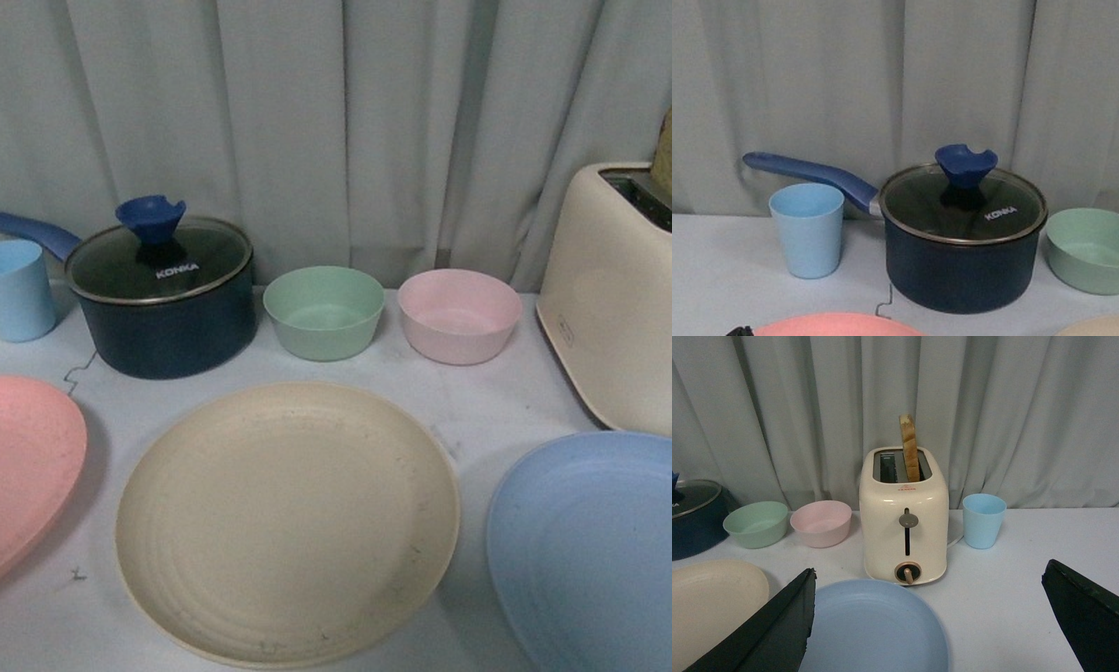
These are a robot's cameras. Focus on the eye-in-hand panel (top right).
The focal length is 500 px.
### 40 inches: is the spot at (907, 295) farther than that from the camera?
No.

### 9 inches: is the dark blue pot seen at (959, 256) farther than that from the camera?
Yes.

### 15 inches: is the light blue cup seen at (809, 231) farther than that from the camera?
Yes.

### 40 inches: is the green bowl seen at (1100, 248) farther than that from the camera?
No.

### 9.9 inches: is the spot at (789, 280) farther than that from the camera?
Yes.

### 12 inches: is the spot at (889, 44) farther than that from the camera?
Yes.

